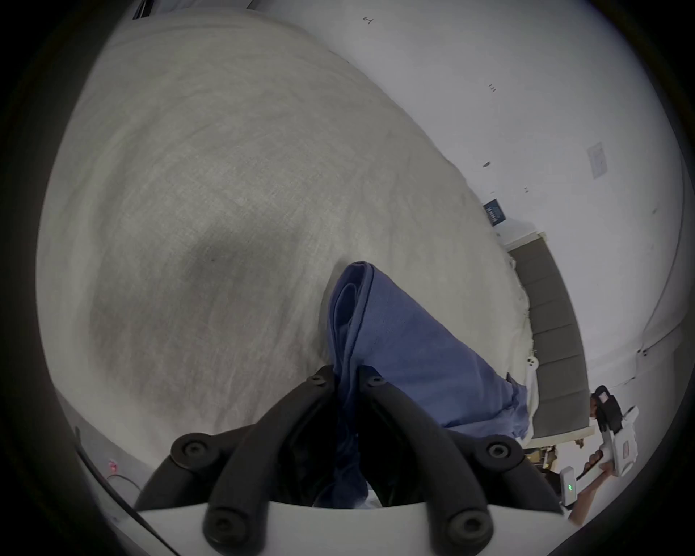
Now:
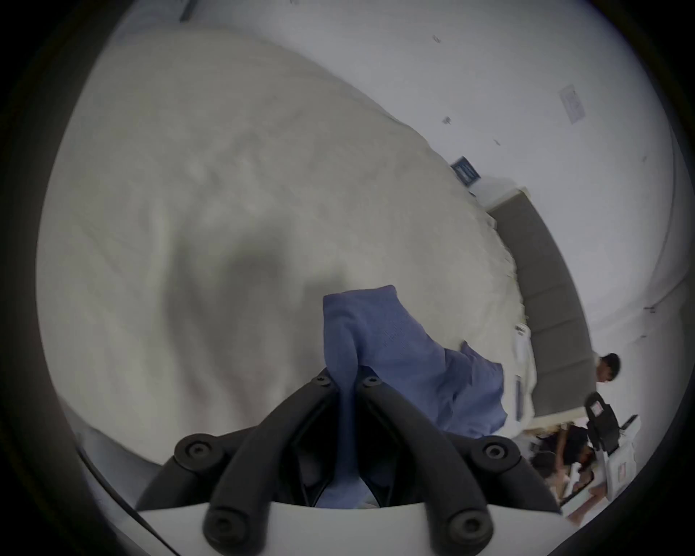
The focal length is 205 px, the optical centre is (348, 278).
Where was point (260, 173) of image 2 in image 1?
[416, 215]
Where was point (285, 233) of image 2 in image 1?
[439, 278]
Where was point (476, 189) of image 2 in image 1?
[501, 229]
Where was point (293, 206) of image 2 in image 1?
[438, 253]
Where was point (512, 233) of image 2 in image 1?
[528, 274]
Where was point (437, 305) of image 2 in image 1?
[494, 338]
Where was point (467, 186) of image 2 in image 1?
[493, 225]
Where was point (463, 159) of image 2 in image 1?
[494, 200]
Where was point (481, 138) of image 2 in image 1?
[513, 183]
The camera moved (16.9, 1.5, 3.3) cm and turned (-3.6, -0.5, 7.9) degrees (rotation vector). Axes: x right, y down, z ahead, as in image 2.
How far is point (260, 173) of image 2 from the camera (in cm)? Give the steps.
Match in image 1: (416, 215)
Lens distortion: too large to triangulate
Depth ≈ 19.4 cm
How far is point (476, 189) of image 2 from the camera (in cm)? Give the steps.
Match in image 1: (501, 229)
Lens distortion: too large to triangulate
Depth ≈ 103.1 cm
